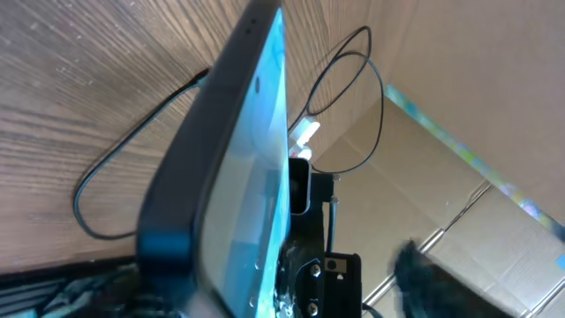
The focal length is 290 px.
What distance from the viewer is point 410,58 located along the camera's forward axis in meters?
0.767

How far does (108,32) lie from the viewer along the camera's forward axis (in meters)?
0.205

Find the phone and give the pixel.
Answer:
(235, 185)

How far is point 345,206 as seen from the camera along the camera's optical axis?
3.178ft

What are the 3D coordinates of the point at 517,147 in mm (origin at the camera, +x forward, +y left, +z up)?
(726, -600, 30)

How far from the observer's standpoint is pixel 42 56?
0.187 metres

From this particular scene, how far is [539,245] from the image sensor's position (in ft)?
2.809

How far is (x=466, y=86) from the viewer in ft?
2.266

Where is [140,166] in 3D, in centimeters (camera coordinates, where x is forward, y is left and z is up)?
(34.3, 17.1, -0.8)

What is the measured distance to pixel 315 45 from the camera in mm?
429

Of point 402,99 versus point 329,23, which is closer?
point 329,23

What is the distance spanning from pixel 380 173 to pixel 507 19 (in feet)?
1.851

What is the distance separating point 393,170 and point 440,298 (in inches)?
37.77

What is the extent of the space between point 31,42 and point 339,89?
555 mm

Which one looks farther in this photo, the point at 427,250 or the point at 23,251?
the point at 427,250

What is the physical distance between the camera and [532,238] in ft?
2.830

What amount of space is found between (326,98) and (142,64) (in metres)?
0.443

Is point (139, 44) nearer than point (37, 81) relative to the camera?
No
